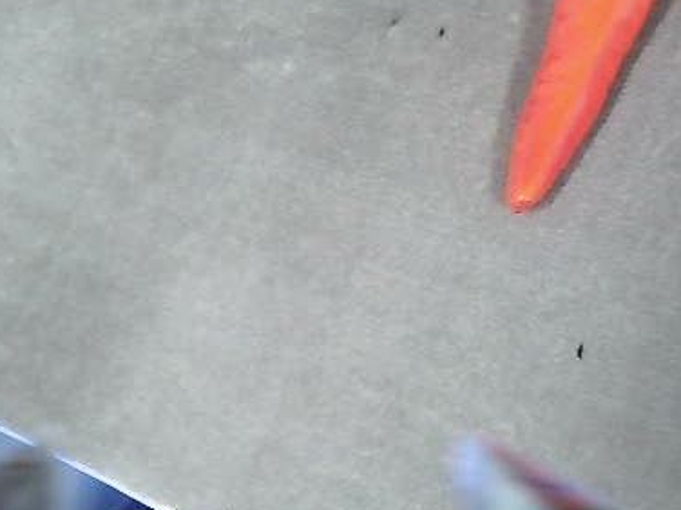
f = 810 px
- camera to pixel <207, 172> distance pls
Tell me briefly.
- The estimated depth of pixel <207, 172> from the camera is 40 cm.
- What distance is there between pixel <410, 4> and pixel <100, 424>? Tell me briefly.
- The straight-line distance between pixel <410, 4> and pixel <100, 424> is 25 cm.
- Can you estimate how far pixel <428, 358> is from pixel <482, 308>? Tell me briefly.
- The 3D distance between pixel <482, 308> and pixel <428, 358> comes to 3 cm.
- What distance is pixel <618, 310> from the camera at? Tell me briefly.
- The estimated depth of pixel <618, 310> from the camera is 34 cm.
